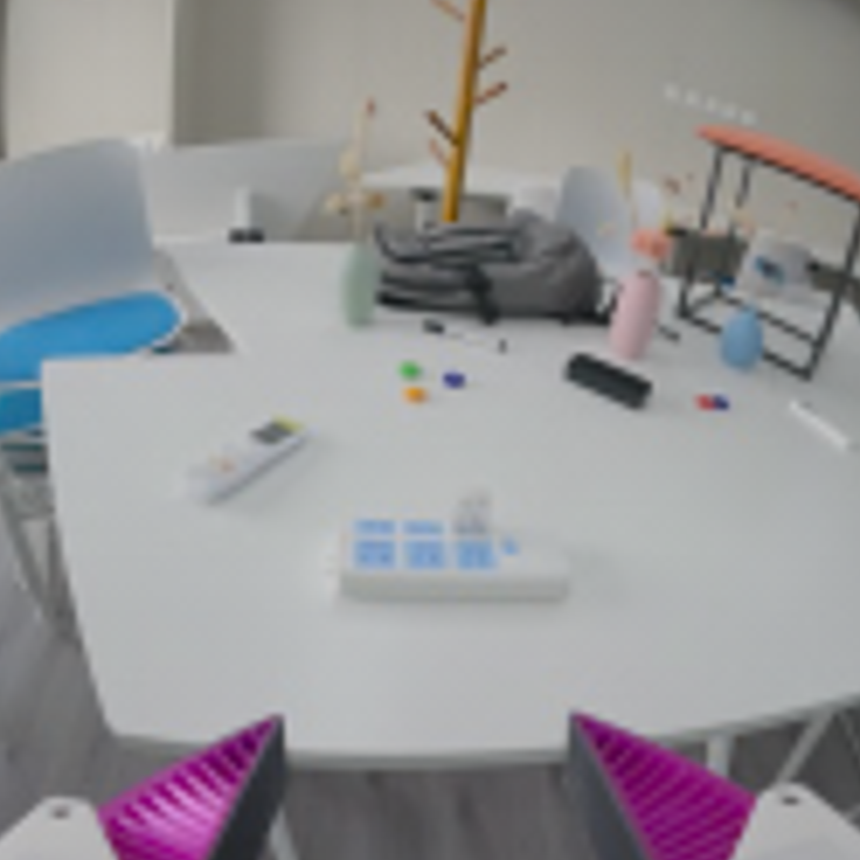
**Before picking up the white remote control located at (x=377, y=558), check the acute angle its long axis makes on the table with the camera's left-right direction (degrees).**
3

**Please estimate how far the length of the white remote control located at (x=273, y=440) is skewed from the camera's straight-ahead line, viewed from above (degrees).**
27

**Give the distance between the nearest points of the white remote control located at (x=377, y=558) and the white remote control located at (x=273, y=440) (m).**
0.151

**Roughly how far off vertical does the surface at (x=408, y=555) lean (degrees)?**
89

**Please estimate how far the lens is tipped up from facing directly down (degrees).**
58

